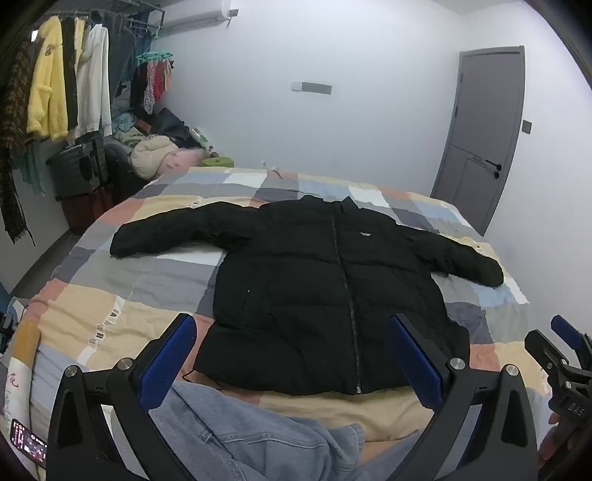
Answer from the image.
Who's farther from the camera here, the spot at (353, 92) or the spot at (147, 83)?
=> The spot at (353, 92) is further.
Can the camera see the patchwork bed cover right now?
=> yes
Where in the image can you see the light denim garment?
=> (229, 437)
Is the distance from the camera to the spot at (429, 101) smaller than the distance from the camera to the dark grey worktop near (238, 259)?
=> I don't see a dark grey worktop.
